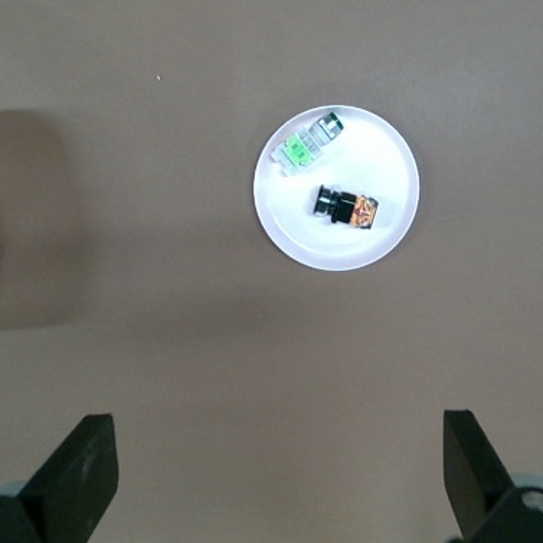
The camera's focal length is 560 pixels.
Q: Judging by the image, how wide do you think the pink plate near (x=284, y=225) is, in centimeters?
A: 18.6 cm wide.
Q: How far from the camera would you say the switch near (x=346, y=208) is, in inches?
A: 24.3 in from the camera.
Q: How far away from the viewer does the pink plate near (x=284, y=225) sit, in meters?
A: 0.643 m from the camera.
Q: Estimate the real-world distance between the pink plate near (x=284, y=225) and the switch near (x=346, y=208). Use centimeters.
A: Just about 7.7 cm.
